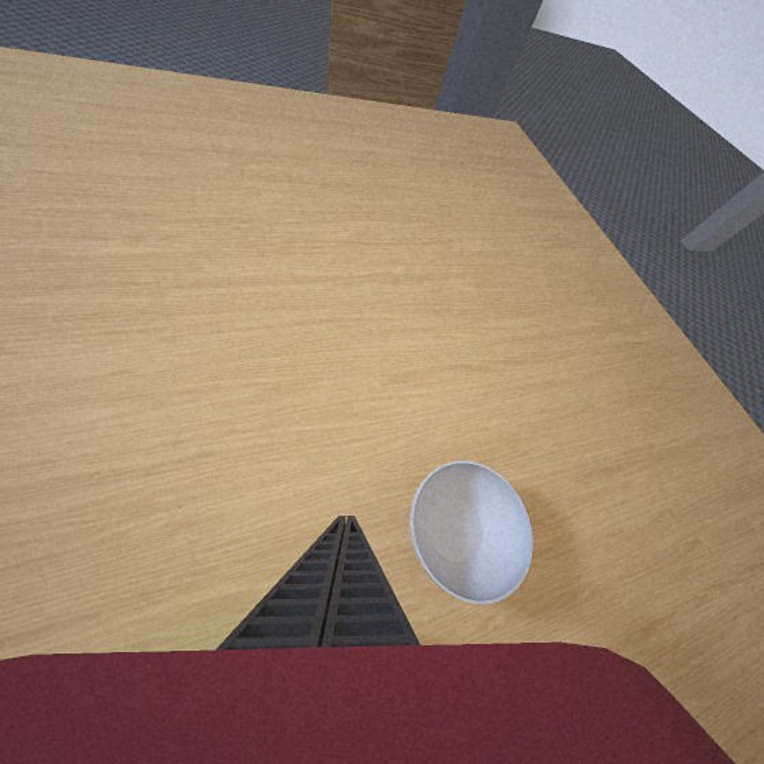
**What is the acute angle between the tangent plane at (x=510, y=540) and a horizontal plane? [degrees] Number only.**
54

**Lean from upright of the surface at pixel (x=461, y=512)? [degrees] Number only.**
90

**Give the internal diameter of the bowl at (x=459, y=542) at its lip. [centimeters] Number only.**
8.0

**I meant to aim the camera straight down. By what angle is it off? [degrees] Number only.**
31

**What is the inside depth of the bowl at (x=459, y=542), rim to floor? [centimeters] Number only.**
2.7

